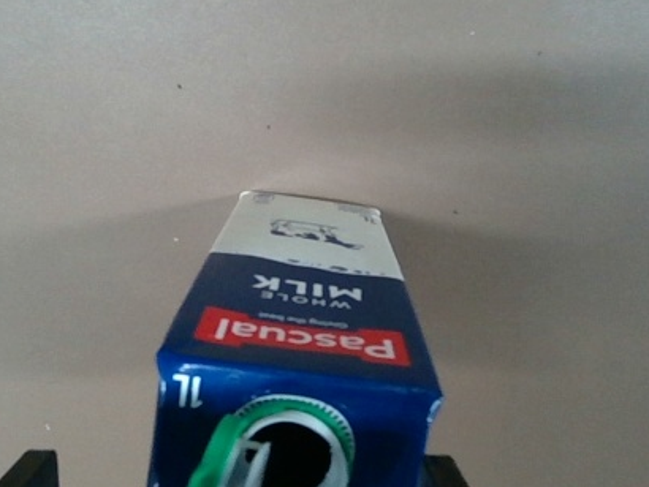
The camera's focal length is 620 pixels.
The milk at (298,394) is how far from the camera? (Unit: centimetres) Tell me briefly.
The distance from the camera to the milk at (298,394) is 14.0 centimetres.

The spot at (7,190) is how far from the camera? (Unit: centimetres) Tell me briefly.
The distance from the camera to the spot at (7,190) is 32.6 centimetres.

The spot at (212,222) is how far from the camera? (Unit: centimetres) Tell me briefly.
The distance from the camera to the spot at (212,222) is 33.3 centimetres.

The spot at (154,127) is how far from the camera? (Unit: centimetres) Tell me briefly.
The distance from the camera to the spot at (154,127) is 31.8 centimetres.

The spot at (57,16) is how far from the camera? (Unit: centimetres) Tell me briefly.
The distance from the camera to the spot at (57,16) is 30.1 centimetres.

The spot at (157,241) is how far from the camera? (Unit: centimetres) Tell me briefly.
The distance from the camera to the spot at (157,241) is 33.6 centimetres.

